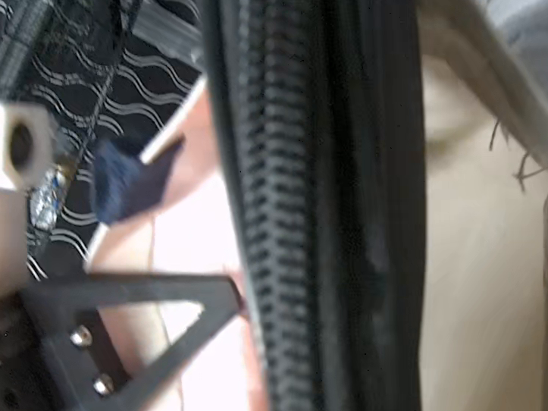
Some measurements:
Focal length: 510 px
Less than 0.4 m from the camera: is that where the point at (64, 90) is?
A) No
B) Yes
A

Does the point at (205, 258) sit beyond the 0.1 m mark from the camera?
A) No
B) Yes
B

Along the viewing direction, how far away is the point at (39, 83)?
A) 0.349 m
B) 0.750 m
B

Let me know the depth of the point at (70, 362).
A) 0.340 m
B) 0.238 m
B

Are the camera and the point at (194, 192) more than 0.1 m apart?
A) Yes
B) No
A

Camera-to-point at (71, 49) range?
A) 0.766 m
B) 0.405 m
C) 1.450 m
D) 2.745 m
A

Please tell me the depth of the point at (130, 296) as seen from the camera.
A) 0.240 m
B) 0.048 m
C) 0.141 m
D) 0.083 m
A

